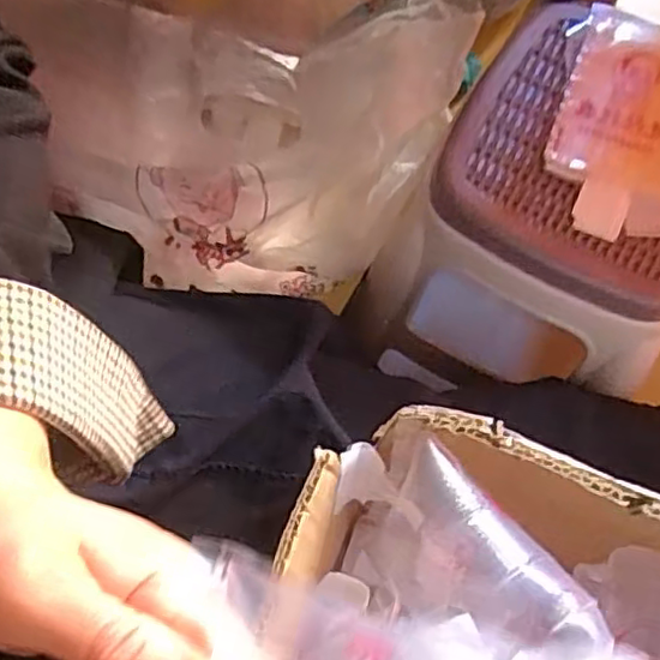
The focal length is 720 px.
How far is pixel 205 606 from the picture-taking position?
182 millimetres

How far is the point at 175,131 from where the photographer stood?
0.532m

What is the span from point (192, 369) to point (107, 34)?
233 millimetres

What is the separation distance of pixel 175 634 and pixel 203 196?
1.256ft

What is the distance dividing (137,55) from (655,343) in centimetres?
41.4

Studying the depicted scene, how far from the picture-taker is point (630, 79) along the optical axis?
0.595 metres

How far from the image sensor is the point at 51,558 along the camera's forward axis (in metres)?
0.173

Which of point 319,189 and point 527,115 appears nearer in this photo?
point 319,189

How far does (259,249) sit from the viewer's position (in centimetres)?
55.7

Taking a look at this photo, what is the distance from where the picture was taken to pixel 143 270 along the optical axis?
0.610 meters

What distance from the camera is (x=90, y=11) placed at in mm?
517

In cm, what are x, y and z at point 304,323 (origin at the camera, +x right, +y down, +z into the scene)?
(-2.0, -0.1, 53.0)

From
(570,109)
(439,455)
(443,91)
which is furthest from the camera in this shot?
(570,109)

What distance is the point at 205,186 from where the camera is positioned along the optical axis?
1.681 ft

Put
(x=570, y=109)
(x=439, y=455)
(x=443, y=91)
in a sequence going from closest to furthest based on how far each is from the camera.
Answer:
(x=439, y=455), (x=443, y=91), (x=570, y=109)

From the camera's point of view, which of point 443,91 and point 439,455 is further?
point 443,91

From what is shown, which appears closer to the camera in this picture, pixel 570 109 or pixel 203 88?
pixel 203 88

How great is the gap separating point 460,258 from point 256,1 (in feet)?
1.039

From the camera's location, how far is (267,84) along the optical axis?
0.534 metres

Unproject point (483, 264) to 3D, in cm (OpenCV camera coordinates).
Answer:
(11.1, -4.3, 56.9)

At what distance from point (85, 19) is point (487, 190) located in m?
0.298

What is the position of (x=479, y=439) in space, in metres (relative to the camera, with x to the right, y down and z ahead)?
(0.059, 0.045, 0.291)

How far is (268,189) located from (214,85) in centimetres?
8.2
